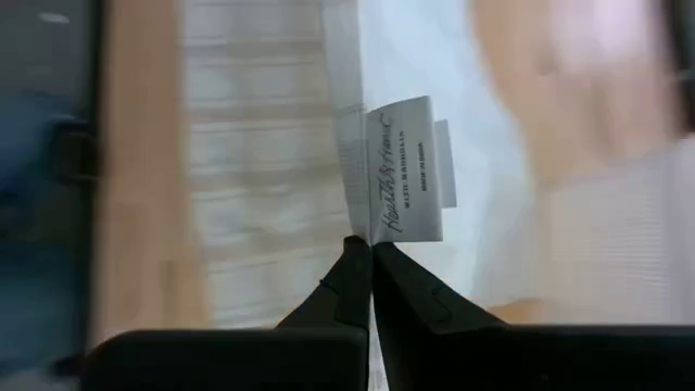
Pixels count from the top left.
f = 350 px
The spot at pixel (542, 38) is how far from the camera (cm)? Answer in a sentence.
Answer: The z-distance from the camera to the spot at pixel (542, 38) is 45.3 cm.
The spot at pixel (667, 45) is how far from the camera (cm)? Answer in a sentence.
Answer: The z-distance from the camera to the spot at pixel (667, 45) is 47.3 cm.
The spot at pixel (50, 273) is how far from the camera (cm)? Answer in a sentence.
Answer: The z-distance from the camera to the spot at pixel (50, 273) is 36.2 cm.
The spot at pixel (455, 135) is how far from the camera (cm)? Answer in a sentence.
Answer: The z-distance from the camera to the spot at pixel (455, 135) is 42.3 cm.
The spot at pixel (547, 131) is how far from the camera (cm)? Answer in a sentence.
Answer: The z-distance from the camera to the spot at pixel (547, 131) is 44.0 cm.
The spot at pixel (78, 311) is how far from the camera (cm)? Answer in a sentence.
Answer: The z-distance from the camera to the spot at pixel (78, 311) is 36.1 cm.
